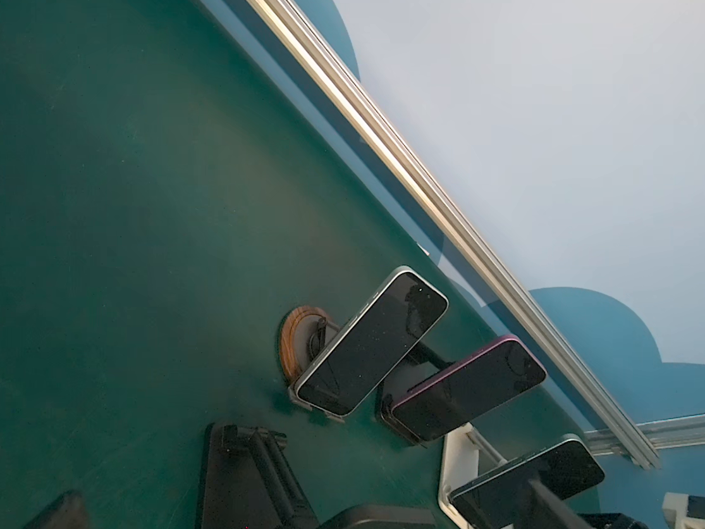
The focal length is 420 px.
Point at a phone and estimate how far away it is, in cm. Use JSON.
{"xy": [408, 304], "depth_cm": 35.0}
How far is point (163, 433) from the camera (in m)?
0.295
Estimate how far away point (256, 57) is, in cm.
52.5
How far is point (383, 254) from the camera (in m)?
0.561
